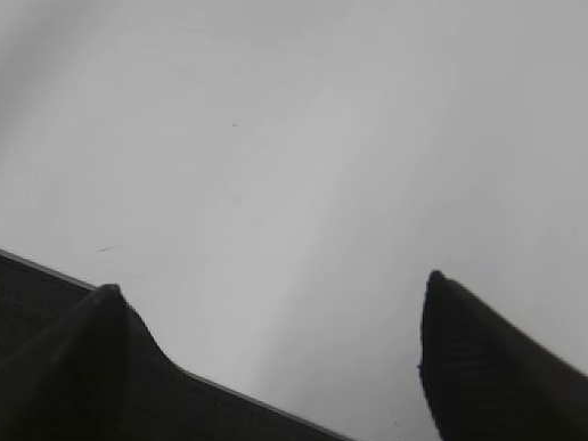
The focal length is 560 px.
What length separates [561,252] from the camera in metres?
0.347

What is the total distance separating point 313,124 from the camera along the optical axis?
0.388m

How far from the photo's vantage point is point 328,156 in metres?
0.376

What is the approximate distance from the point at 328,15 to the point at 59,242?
264 millimetres

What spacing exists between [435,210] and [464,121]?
7.7 cm

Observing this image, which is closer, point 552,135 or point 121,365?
point 121,365

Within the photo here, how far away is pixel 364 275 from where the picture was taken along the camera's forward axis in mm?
336

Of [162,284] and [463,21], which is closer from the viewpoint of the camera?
[162,284]

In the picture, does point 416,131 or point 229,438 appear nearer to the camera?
point 416,131

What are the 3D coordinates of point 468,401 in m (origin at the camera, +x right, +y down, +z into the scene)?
(0.030, 0.031, 0.098)

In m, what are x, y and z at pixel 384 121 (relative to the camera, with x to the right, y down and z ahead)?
(0.063, -0.070, 0.391)

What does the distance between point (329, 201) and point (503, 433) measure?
27.7 cm

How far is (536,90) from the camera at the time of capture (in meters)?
0.407

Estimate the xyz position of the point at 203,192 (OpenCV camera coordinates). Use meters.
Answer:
(-0.059, -0.019, 0.361)

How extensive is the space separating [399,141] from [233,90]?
124mm

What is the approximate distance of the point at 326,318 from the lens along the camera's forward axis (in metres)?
0.323

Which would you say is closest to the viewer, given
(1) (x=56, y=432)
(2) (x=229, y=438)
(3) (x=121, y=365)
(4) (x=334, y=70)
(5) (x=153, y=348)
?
(1) (x=56, y=432)

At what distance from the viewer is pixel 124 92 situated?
0.398 metres

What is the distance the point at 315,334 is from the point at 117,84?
23.0 centimetres

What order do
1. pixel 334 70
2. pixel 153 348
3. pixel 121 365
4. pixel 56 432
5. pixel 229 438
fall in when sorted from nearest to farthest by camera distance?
pixel 56 432
pixel 121 365
pixel 153 348
pixel 334 70
pixel 229 438

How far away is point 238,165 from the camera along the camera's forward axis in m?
0.371

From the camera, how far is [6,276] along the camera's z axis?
1.275 metres

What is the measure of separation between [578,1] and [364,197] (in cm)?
26.2
